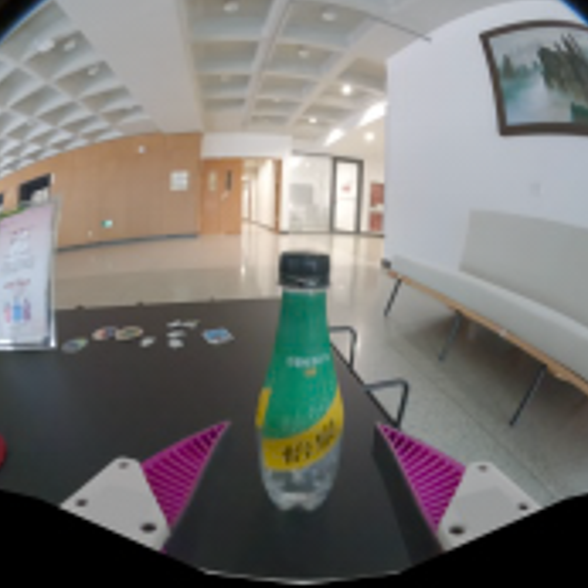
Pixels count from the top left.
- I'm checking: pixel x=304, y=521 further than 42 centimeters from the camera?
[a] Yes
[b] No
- b
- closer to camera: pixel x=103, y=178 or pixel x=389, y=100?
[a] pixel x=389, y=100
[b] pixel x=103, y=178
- a
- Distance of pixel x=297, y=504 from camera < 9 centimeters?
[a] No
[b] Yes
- a
